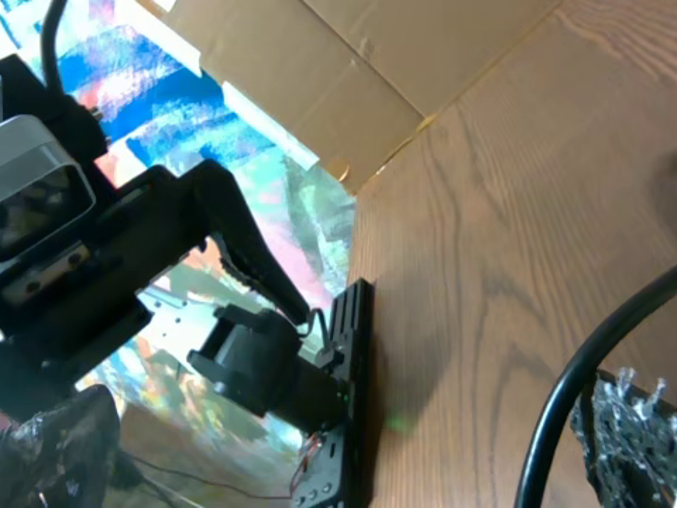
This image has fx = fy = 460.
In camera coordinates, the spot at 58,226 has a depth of 7.1 inches.
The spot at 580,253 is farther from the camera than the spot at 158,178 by 6.3 inches.
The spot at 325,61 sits 31.9 inches from the camera.
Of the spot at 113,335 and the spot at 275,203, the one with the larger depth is the spot at 275,203.
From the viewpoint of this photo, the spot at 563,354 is 12.9 inches away.
